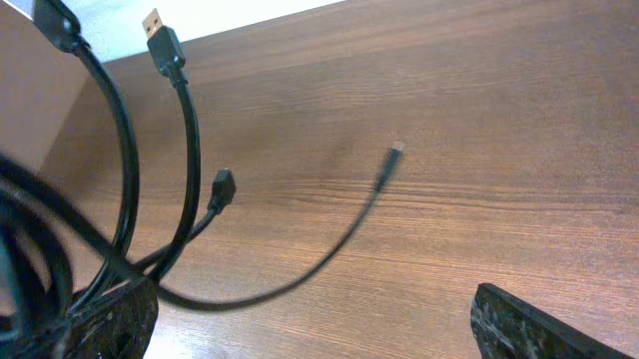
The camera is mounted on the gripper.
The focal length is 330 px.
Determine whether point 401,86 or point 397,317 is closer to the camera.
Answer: Point 397,317.
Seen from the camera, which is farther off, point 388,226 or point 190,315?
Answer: Point 190,315.
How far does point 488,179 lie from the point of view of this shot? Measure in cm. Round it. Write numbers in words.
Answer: Thirty-nine centimetres.
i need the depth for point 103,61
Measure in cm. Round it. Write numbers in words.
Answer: Ninety-three centimetres.
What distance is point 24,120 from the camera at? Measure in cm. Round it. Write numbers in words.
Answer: Seventy-nine centimetres.
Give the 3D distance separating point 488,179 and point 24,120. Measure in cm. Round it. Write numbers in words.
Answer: One hundred two centimetres.
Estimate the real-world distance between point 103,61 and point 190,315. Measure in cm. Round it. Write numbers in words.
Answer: Eighty-three centimetres.
